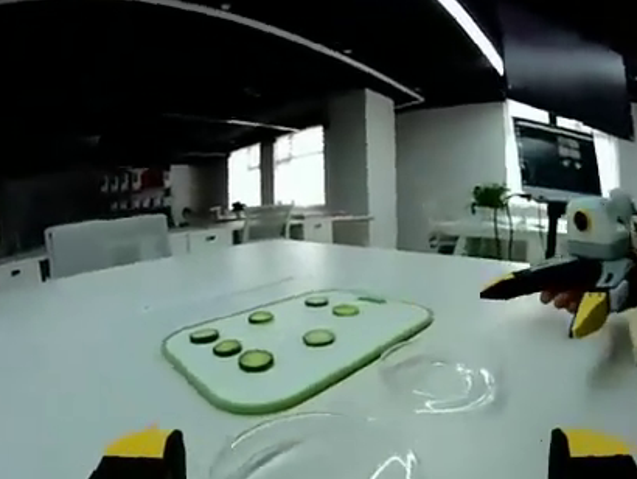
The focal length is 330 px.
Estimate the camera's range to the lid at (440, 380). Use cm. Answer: Roughly 23.4 centimetres from the viewpoint.
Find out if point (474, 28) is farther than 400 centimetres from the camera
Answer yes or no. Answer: No.
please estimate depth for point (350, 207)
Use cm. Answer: The depth is 466.7 centimetres.
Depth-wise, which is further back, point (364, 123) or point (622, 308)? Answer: The more distant is point (364, 123).
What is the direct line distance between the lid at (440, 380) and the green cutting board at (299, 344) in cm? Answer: Straight line: 14.1 centimetres.
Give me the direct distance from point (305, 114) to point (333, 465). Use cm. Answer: About 568.0 centimetres, straight-line.
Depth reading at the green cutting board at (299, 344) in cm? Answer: Looks like 31.2 centimetres.
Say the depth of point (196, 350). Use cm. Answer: Somewhere near 30.1 centimetres.
